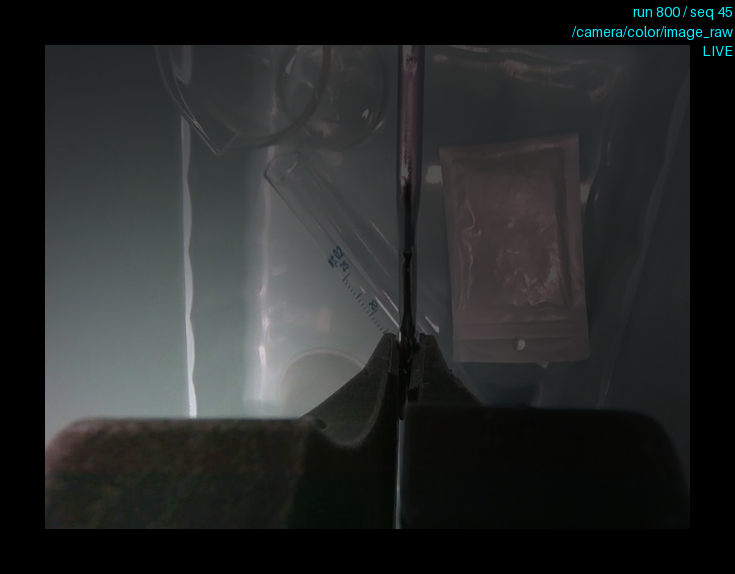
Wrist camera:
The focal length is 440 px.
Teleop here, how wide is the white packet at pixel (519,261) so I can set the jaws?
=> I'd put it at 61 mm.
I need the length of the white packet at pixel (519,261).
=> It comes to about 104 mm.
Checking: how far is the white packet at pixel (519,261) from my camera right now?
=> The depth is 202 mm.
